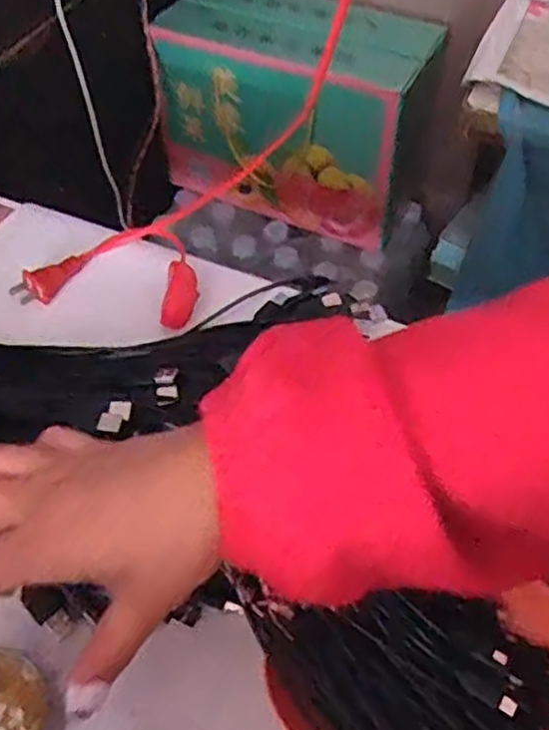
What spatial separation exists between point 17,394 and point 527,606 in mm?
317

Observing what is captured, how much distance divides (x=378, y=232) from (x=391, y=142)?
0.439 ft

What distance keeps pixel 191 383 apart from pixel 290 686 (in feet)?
0.620

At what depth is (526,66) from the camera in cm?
65.5

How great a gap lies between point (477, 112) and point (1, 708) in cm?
57.3

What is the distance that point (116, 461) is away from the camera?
0.322 metres

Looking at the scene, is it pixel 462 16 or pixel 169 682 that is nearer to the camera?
pixel 169 682

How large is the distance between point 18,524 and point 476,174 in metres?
0.769

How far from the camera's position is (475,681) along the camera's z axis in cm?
34.1

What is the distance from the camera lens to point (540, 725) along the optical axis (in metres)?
0.341

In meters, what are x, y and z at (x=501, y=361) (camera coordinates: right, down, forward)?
(0.087, -0.001, 0.282)

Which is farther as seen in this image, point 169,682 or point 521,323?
point 169,682

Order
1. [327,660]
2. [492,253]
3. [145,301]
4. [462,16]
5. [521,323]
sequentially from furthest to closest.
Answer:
[462,16] → [492,253] → [145,301] → [327,660] → [521,323]

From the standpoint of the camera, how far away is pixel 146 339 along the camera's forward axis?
0.493 m

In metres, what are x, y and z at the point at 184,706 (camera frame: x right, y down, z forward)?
(-0.043, 0.164, 0.361)

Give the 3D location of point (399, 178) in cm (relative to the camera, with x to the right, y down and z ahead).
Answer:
(17.1, -25.6, 99.7)

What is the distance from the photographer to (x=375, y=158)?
85.1cm

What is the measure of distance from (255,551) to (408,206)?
0.773 metres

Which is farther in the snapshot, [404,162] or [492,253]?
[404,162]

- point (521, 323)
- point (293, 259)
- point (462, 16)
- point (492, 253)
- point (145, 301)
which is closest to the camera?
point (521, 323)

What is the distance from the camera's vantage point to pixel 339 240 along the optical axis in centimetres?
96.9

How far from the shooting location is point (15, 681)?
1.191 feet

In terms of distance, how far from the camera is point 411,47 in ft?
2.776
